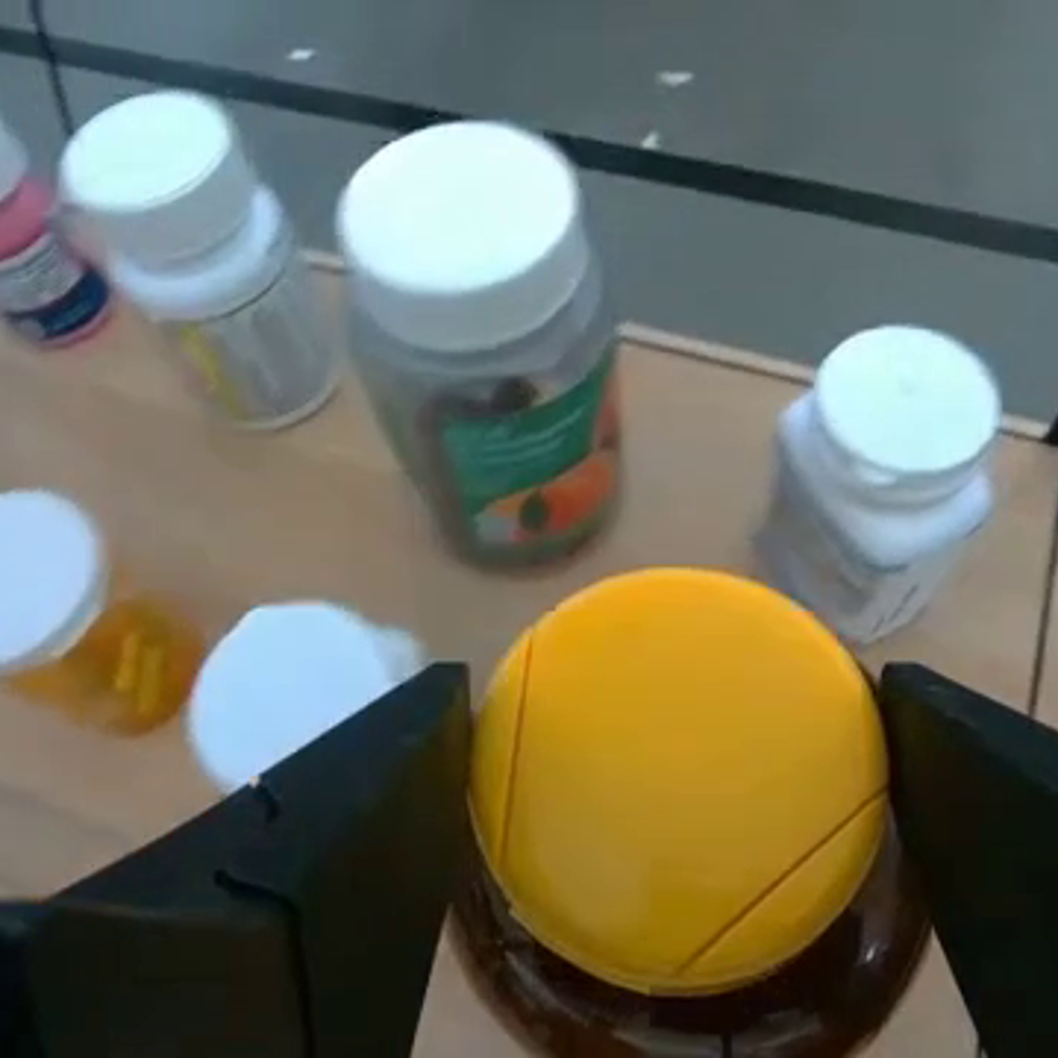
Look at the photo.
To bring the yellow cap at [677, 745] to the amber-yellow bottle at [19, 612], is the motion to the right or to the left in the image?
left
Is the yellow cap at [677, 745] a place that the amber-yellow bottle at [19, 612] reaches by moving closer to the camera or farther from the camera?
closer
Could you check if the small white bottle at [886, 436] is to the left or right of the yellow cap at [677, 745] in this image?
right
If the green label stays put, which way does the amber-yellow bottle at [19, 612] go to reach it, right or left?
right
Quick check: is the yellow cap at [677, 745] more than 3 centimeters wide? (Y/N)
Y
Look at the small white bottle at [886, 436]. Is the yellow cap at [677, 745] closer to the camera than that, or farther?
closer
